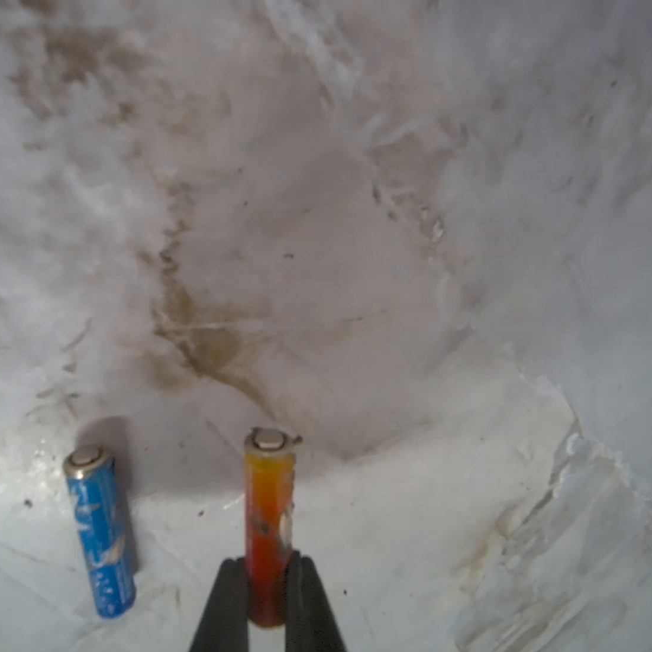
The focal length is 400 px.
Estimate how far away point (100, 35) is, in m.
0.07
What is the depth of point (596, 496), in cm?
15.3
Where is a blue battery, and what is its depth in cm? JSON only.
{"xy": [89, 467], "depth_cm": 8.9}
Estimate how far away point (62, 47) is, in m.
0.07
